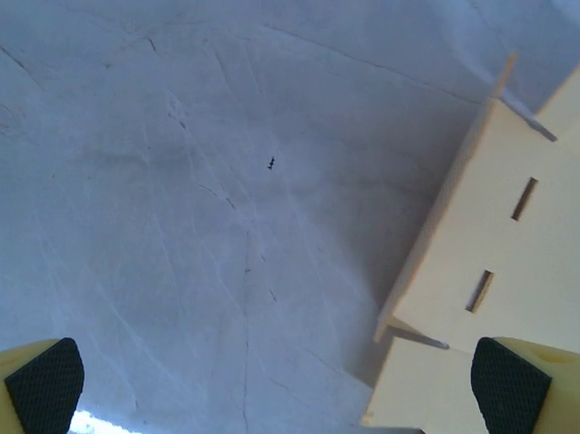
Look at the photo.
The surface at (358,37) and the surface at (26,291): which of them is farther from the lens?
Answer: the surface at (358,37)
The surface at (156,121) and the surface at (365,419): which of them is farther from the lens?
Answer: the surface at (365,419)
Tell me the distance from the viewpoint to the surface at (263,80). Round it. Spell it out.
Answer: fourteen centimetres
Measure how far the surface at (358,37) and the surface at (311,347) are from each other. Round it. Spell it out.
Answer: twelve centimetres
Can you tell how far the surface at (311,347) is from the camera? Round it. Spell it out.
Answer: sixteen centimetres
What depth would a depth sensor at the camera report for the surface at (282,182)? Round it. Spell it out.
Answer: fifteen centimetres
